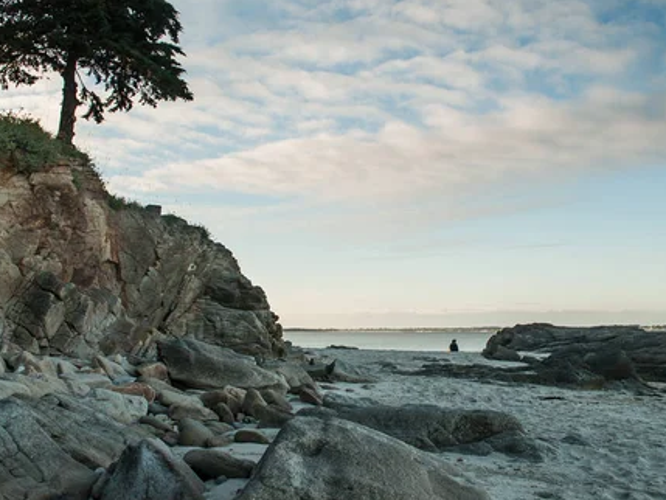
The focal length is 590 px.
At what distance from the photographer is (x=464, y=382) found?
19804 mm

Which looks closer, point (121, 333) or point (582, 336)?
point (121, 333)

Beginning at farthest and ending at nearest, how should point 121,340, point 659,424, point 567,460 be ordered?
1. point 121,340
2. point 659,424
3. point 567,460

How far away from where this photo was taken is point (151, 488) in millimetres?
4808

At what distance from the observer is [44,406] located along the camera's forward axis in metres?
6.16

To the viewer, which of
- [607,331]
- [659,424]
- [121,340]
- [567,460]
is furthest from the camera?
[607,331]

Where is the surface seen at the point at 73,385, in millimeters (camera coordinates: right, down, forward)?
(-3711, 1953, 8786)

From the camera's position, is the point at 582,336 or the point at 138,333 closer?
the point at 138,333

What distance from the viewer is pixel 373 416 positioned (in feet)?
28.8

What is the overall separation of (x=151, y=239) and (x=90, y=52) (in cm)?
662

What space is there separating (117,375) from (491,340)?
43231 millimetres

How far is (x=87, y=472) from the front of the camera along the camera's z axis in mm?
5273

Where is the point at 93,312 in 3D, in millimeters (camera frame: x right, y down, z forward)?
(-5600, 1480, 14328)

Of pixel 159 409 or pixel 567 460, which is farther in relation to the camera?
pixel 159 409

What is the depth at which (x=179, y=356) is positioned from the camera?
1221 centimetres

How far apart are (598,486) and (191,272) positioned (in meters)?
16.7

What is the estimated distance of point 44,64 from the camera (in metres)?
20.8

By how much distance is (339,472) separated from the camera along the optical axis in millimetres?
4344

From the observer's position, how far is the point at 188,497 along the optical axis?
493cm

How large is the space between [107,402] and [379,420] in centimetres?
372

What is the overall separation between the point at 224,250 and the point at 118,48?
8423 millimetres

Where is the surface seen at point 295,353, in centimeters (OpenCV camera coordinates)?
(-158, 447, 2578)

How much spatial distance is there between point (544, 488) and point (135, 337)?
12.6m
